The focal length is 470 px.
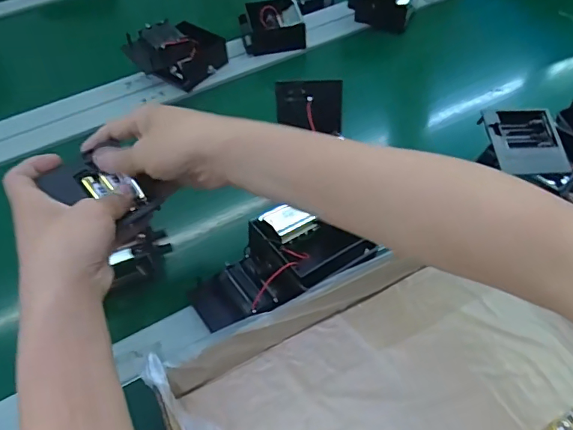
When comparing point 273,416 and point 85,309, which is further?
point 273,416

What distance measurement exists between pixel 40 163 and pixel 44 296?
149mm

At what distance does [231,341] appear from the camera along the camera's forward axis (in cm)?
36.9

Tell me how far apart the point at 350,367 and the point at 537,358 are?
160 millimetres

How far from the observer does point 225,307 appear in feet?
1.401

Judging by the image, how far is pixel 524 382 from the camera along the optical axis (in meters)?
0.391

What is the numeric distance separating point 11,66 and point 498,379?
1.295 m

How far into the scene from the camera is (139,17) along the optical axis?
0.961m

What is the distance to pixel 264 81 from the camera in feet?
2.342

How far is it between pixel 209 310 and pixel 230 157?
0.153m

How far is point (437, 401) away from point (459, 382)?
1.00 inches

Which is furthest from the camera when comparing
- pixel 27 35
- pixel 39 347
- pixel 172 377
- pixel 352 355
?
pixel 27 35

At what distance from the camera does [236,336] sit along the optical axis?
371mm

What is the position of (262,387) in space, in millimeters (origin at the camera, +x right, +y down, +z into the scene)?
(-20, 144, 397)

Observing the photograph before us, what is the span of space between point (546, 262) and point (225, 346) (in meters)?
0.233

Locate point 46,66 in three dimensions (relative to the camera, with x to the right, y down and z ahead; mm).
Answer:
(-634, -392, 1253)

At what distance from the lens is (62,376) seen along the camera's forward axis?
295 millimetres

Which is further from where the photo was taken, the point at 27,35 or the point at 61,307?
the point at 27,35

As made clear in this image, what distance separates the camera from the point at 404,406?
383mm

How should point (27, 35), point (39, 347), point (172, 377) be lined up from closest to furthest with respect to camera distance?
point (39, 347) → point (172, 377) → point (27, 35)

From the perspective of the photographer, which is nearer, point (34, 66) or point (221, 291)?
point (221, 291)

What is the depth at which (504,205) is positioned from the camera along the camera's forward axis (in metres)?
0.294

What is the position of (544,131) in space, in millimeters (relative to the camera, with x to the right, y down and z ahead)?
(282, -91, 512)
